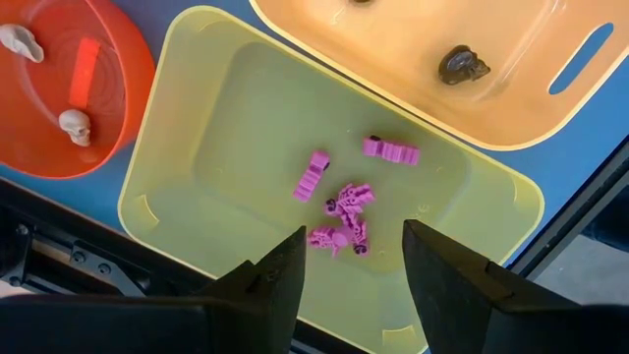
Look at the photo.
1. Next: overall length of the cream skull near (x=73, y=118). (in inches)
Around 0.9 inches.
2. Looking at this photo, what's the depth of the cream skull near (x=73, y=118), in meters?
Around 0.207 meters.
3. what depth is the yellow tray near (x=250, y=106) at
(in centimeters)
Around 20.7 centimeters.
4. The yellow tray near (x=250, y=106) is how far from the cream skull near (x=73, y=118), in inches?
Around 4.6 inches.
